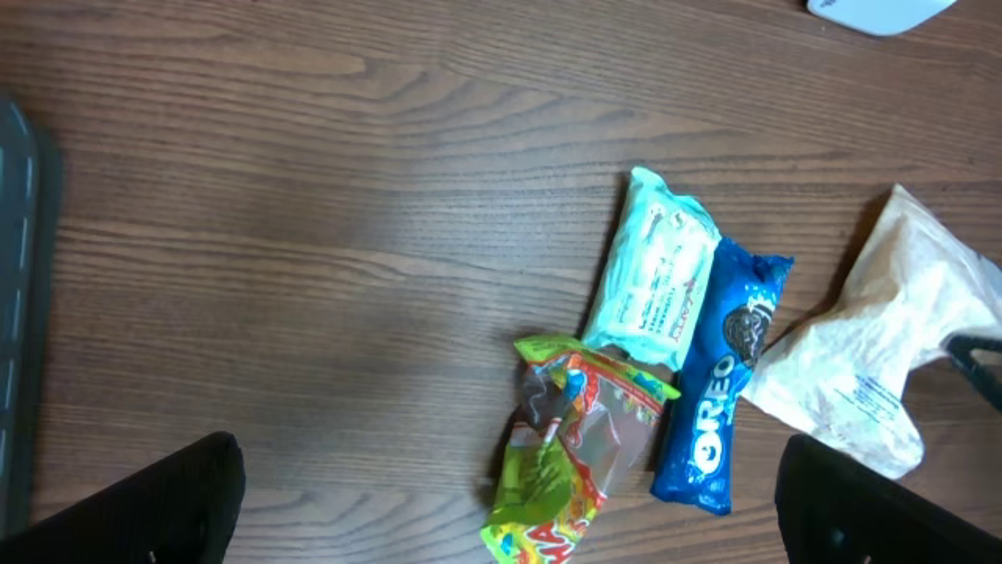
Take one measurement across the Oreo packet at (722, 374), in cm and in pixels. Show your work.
Physical size ≈ 17.9 cm
Opposite edges: (690, 504), (752, 256)
Apparent size = √((752 - 690)² + (504 - 256)²) = 256 px
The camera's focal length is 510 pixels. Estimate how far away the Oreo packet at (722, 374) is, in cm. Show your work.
Distance from the camera = focal length × physical size / apparent size = 510 × 17.9 / 256 = 35.7 cm
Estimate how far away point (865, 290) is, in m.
0.39
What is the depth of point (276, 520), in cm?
33.2
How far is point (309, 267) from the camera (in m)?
0.33
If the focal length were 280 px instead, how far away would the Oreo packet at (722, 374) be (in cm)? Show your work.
Distance from the camera = focal length × physical size / apparent size = 280 × 17.9 / 256 = 19.6 cm
